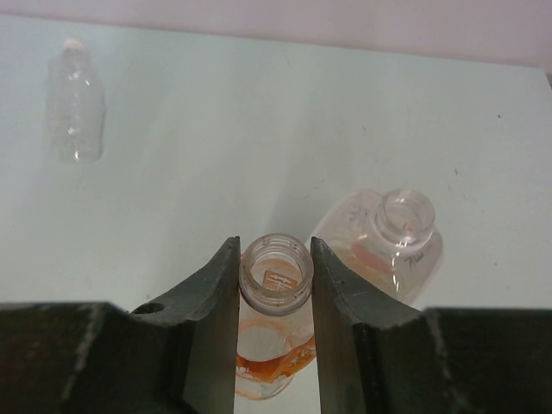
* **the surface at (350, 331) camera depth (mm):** 62
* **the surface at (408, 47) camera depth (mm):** 571
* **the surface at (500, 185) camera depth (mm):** 435
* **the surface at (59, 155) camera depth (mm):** 449
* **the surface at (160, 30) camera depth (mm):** 588
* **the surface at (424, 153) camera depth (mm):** 459
